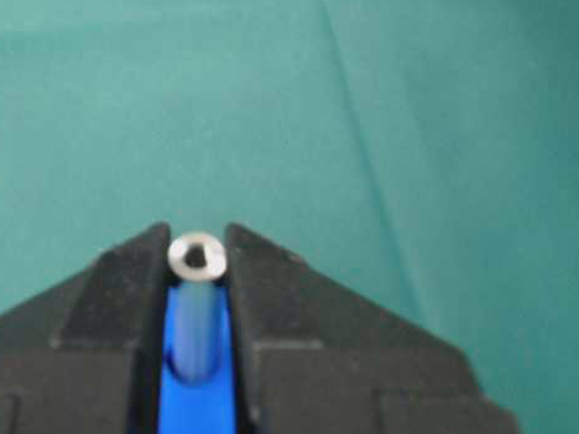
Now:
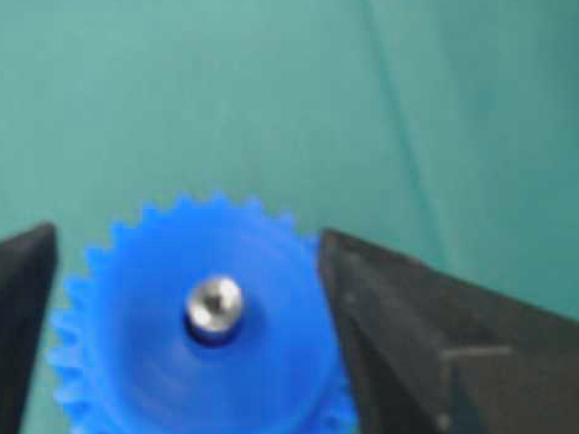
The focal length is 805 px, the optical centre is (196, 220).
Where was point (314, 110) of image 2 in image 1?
[292, 164]
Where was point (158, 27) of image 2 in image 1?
[146, 87]
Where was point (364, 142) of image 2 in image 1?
[339, 194]
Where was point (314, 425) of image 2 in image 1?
out of view
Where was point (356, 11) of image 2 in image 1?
[330, 69]
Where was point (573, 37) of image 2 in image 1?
[533, 90]
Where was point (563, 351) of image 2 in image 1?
on the gripper
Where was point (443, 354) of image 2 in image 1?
on the gripper
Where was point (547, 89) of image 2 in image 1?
[509, 140]
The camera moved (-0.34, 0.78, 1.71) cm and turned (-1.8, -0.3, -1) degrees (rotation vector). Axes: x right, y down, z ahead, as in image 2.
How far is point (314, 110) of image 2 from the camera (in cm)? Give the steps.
Match in image 1: (292, 164)
Lens distortion: small
With the camera's turn undone = (292, 164) rotated by (1.8, 0.3, 1) degrees = (298, 140)
Parallax in y = 140 - 110 = 30 px
Pixels from centre = 140 - 220 = -80 px
Depth = (focal length * move down - pixels from centre * move ahead) / parallax = (805 * 0.78 - (-80) * 1.71) / 30 = (627.9 - (-136.8)) / 30 = 764.7 / 30 = 25.5 cm
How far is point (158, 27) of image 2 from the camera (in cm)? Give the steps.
Match in image 1: (146, 87)
Lens distortion: small
With the camera's turn undone = (146, 87) rotated by (1.8, 0.3, 1) degrees = (153, 60)
Parallax in y = 60 - 27 = 33 px
Pixels from centre = 60 - 220 = -160 px
Depth = (focal length * move down - pixels from centre * move ahead) / parallax = (805 * 0.78 - (-160) * 1.71) / 33 = (627.9 - (-273.6)) / 33 = 901.5 / 33 = 27.3 cm
